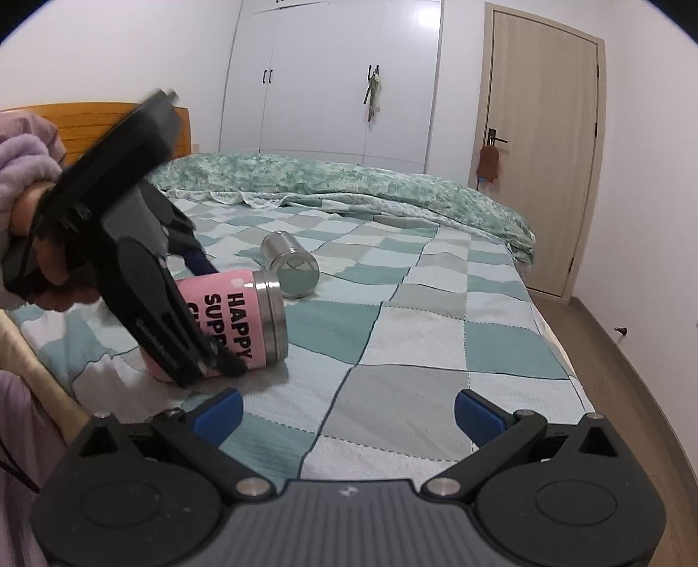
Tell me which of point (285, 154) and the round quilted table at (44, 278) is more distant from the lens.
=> I don't see the round quilted table anywhere in the frame.
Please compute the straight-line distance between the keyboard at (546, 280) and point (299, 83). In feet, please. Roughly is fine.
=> No keyboard in view, so I can't say.
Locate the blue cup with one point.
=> I can't find the blue cup in this picture.
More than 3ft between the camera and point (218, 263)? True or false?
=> false
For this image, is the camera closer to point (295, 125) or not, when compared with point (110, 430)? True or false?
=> false
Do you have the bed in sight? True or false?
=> true
